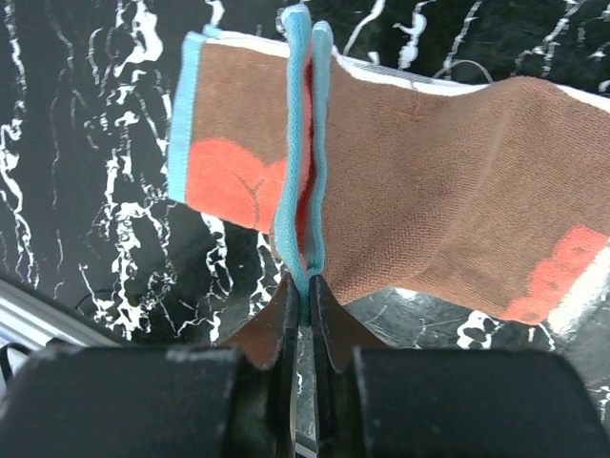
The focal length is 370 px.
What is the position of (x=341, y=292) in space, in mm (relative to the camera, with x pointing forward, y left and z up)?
(208, -18, -33)

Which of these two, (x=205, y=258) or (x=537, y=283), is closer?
(x=537, y=283)

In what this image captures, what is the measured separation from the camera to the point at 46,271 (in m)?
0.392

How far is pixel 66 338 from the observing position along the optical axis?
0.417 m

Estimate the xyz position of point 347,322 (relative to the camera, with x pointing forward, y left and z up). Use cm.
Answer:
(9.5, -1.0, -2.3)

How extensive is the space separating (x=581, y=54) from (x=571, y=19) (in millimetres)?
19

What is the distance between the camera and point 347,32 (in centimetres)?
22.3

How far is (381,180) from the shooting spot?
21.7cm

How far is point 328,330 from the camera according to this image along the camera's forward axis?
0.298 ft

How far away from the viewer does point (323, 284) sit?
0.418 feet

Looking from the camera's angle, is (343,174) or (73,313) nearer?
(343,174)

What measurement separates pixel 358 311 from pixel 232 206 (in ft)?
0.412

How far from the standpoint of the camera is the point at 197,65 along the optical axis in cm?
24.1

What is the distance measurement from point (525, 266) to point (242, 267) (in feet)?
0.670

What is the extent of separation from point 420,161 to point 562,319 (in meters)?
0.147

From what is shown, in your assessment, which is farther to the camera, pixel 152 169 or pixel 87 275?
pixel 87 275

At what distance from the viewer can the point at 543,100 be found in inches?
7.57

